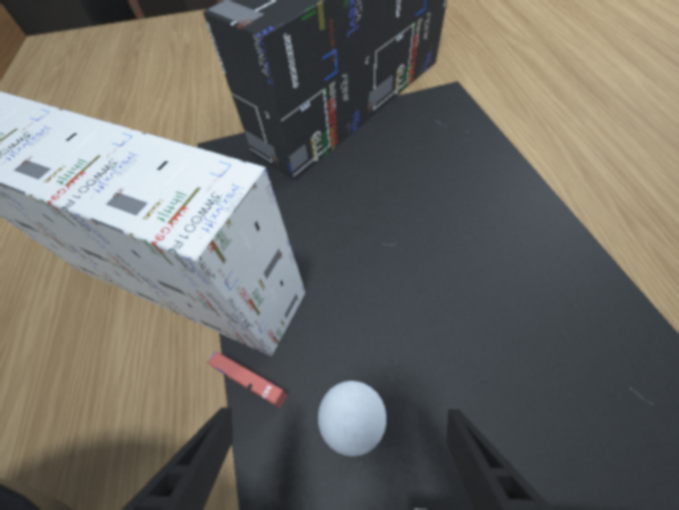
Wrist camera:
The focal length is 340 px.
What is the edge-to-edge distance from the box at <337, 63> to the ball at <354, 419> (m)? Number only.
0.197
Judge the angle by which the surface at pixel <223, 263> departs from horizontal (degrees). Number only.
90
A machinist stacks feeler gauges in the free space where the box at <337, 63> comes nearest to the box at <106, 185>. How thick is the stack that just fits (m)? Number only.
0.103
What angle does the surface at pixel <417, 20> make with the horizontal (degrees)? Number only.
90
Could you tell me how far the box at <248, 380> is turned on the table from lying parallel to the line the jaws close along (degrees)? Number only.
28
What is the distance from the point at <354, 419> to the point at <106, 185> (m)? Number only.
0.168
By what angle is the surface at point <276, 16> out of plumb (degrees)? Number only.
90
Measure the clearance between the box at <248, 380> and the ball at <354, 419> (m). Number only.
0.026
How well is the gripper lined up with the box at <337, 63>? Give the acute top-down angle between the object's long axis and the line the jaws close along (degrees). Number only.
50
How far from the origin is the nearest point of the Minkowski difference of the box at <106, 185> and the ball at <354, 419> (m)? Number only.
0.051
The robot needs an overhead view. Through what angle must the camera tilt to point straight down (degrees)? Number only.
32
